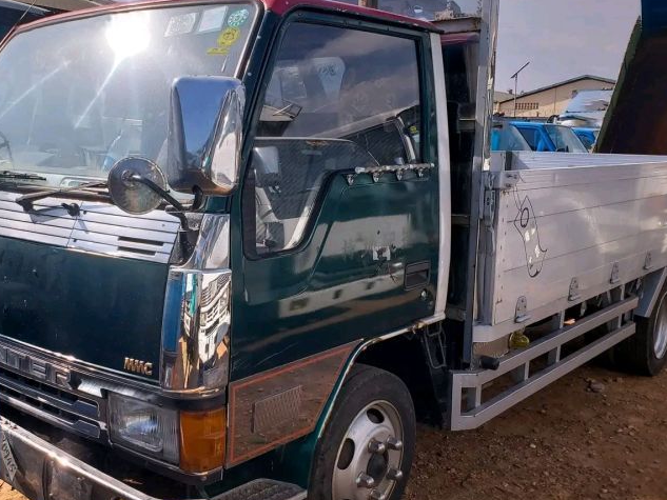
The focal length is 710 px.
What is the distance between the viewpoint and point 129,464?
2502 mm

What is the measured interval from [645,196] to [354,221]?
3036 mm

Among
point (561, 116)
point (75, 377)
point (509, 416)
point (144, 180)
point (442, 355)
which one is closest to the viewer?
point (144, 180)

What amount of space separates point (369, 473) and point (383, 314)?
71 centimetres

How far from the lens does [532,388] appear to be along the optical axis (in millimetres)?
4050

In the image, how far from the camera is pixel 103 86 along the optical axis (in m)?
2.80

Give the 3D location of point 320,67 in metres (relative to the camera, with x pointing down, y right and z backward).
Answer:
(-0.73, -0.05, -2.81)

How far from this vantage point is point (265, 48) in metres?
2.49

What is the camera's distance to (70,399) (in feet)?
8.09

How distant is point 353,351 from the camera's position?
2.89 meters

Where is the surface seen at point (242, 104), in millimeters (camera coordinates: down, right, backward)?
(-429, -267, -2070)

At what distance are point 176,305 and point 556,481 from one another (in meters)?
2.74

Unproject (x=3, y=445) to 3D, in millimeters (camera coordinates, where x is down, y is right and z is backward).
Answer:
(680, -1144, -2435)

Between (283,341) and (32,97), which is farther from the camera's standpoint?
(32,97)

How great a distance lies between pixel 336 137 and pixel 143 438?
4.50 ft

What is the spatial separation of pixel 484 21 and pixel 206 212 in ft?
5.79

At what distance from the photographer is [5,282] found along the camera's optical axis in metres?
2.62

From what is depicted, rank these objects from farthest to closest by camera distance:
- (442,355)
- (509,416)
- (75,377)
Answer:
(509,416), (442,355), (75,377)

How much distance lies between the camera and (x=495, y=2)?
3.24 meters

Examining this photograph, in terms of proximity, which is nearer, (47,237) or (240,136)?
(240,136)

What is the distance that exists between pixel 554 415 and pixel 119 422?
11.5ft

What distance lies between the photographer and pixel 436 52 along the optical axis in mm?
3255
